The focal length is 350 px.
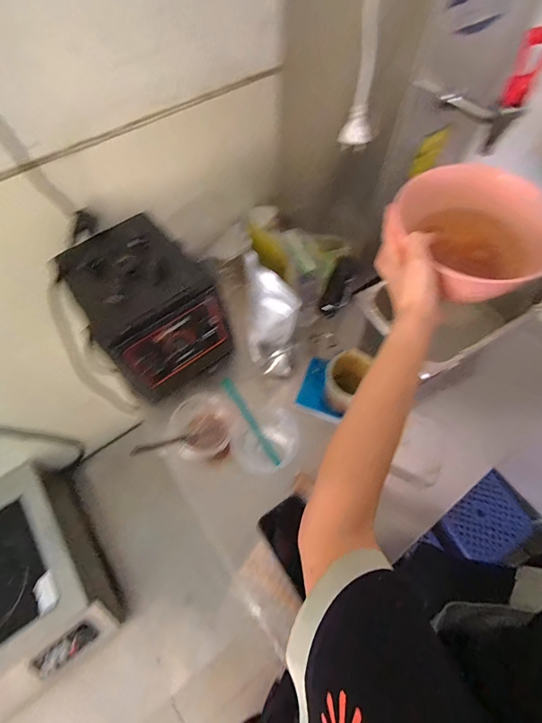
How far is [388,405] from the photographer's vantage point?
1.035 feet

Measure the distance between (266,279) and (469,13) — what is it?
1.123 feet

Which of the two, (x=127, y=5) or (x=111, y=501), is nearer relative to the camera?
(x=127, y=5)

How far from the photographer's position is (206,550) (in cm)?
116.8

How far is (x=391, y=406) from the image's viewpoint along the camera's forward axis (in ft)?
1.03

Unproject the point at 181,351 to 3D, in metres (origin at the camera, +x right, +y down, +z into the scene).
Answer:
(-0.147, -0.017, 0.575)

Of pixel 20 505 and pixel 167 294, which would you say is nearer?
pixel 167 294

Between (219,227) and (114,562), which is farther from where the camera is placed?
(114,562)

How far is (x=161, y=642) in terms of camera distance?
3.247 ft

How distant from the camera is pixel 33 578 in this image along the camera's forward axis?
865mm

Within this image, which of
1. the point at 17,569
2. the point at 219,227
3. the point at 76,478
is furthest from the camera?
the point at 76,478

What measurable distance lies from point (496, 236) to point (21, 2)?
63.0cm

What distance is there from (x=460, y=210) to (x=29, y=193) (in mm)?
581

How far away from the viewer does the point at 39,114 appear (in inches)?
18.15

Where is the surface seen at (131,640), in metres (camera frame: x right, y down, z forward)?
(-0.376, 0.751, 0.935)

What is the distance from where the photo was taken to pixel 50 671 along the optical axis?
84.1 cm

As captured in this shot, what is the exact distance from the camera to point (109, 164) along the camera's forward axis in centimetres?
55.5

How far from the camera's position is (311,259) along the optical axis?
0.63m

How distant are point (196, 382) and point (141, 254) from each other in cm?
24.2

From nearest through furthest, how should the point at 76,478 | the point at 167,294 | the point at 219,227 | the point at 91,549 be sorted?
the point at 167,294 < the point at 219,227 < the point at 91,549 < the point at 76,478

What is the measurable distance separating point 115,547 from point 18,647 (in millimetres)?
286

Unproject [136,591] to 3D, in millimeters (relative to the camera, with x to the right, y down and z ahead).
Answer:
(-386, 659, 996)

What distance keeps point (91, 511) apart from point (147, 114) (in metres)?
1.07
